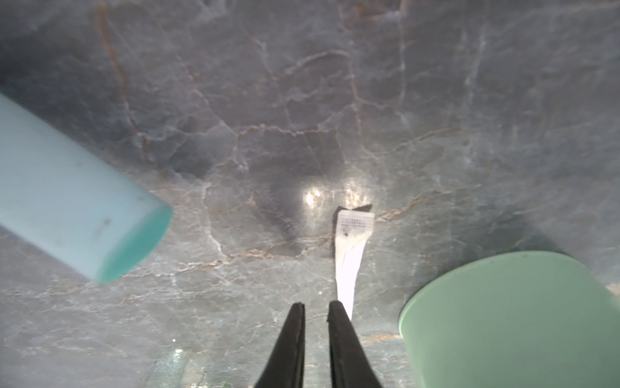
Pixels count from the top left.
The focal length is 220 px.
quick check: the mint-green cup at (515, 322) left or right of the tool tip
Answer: right
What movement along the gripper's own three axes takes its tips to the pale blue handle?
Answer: left 60mm, then up 61mm, then back 15mm
